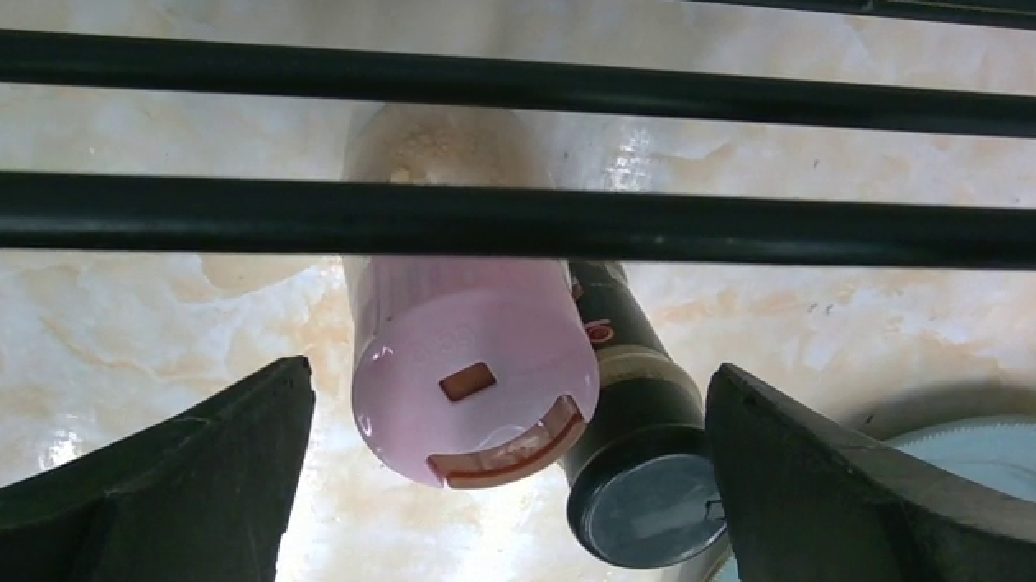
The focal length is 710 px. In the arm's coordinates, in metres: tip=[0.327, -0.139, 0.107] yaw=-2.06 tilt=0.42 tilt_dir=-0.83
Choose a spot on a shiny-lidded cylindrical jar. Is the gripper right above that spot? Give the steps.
Shiny-lidded cylindrical jar: at (472, 392)
Where the gripper would land: (501, 381)
Gap right in the picture: about -0.007 m
Gap up in the picture: about 0.010 m
Picture right, in the arm's axes = (cos(yaw), sin(yaw)) = (cos(-2.06), sin(-2.06)) = (-0.470, -0.883)
Picture up, in the arm's axes = (-sin(yaw), cos(yaw)) = (0.883, -0.470)
Move = gap right * picture right + gap up * picture up = -0.007 * (-0.470, -0.883) + 0.010 * (0.883, -0.470) = (0.012, 0.001) m
Target = tip + move = (0.327, -0.139) + (0.012, 0.001) = (0.339, -0.138) m
Distance to move = sqrt(0.012^2 + 0.001^2) = 0.012 m
Lined up (within 0.02 m)? 0.012 < 0.02, so yes
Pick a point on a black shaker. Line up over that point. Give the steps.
Black shaker: at (647, 520)
Where the gripper would land: (501, 381)
Gap right in the picture: about 0.031 m
Gap up in the picture: about -0.031 m
Picture right, in the arm's axes = (cos(yaw), sin(yaw)) = (cos(-2.06), sin(-2.06)) = (-0.470, -0.883)
Picture up, in the arm's axes = (-sin(yaw), cos(yaw)) = (0.883, -0.470)
Move = gap right * picture right + gap up * picture up = 0.031 * (-0.470, -0.883) + (-0.031) * (0.883, -0.470) = (-0.042, -0.013) m
Target = tip + move = (0.327, -0.139) + (-0.042, -0.013) = (0.285, -0.152) m
Distance to move = sqrt((-0.042)^2 + (-0.013)^2) = 0.044 m
Lined up already (within 0.02 m)? 0.044 >= 0.02, so no
